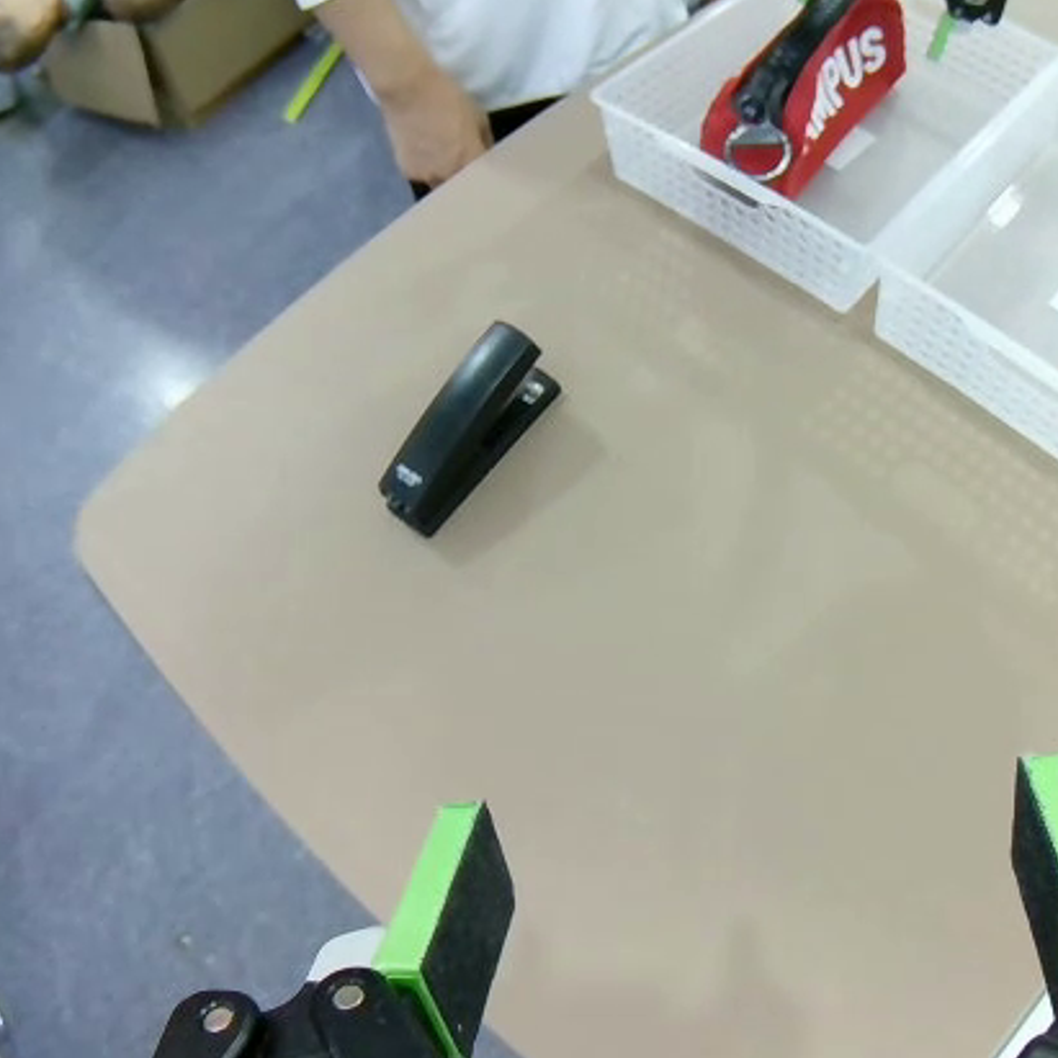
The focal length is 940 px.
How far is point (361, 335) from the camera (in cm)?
56.5
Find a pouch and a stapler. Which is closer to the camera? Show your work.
Pouch: pixel (812, 73), depth ≈ 54.1 cm
Stapler: pixel (467, 423), depth ≈ 48.1 cm
Compare the depths: 48.1 < 54.1
Closer to the camera: stapler
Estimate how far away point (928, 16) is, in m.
0.631
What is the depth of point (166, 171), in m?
1.919
